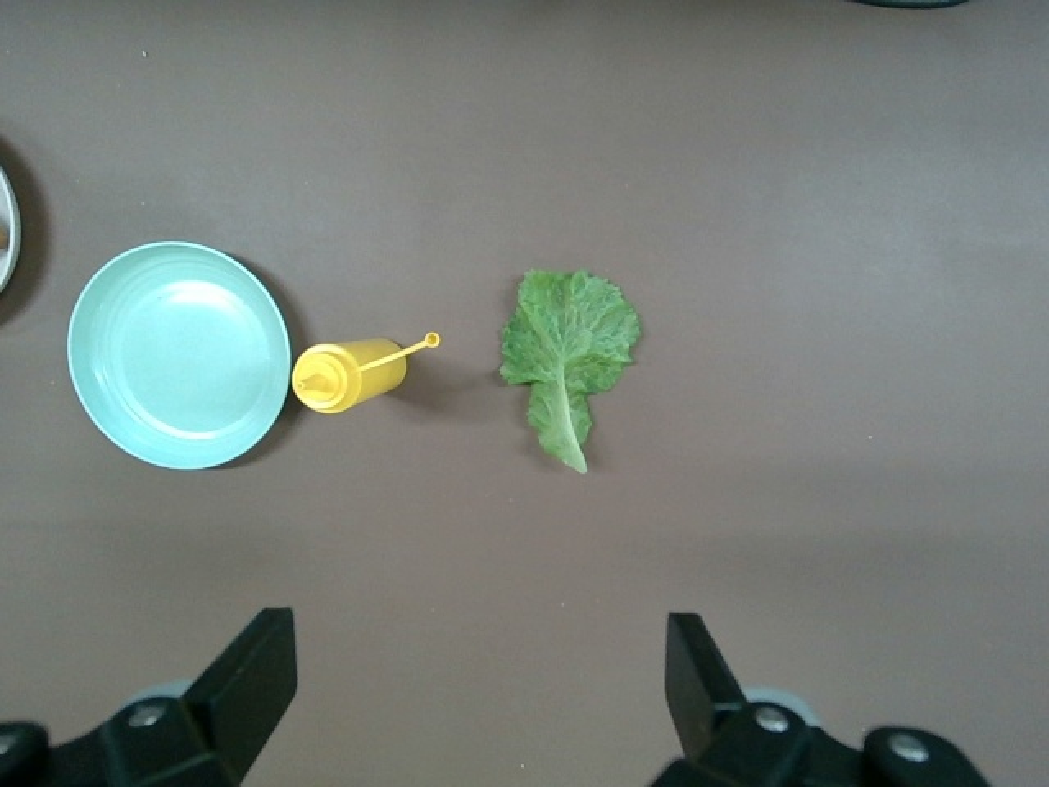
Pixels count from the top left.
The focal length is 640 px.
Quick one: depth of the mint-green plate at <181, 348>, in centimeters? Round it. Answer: 57 centimeters.
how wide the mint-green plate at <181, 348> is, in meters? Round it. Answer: 0.19 meters.
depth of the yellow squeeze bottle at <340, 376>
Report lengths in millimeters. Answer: 418 millimeters.
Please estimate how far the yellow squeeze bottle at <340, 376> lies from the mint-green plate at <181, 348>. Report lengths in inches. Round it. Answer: 10 inches.
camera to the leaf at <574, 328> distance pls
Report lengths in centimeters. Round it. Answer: 54 centimeters.
